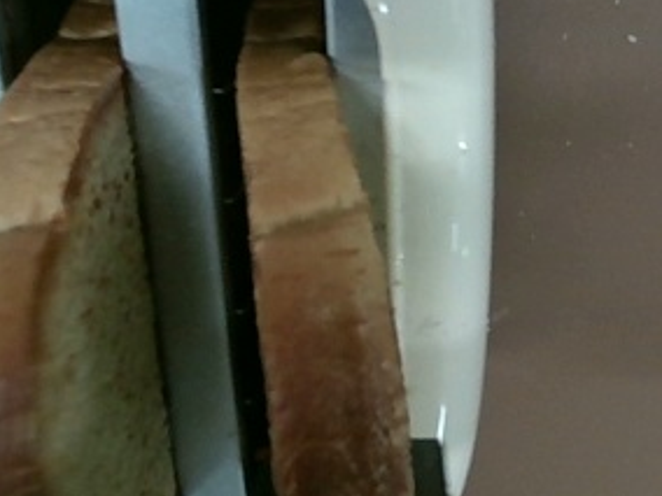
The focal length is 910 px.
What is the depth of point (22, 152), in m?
0.15
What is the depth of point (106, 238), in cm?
16.4
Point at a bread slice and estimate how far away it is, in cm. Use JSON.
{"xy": [329, 350], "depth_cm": 12.7}
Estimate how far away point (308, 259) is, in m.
0.13
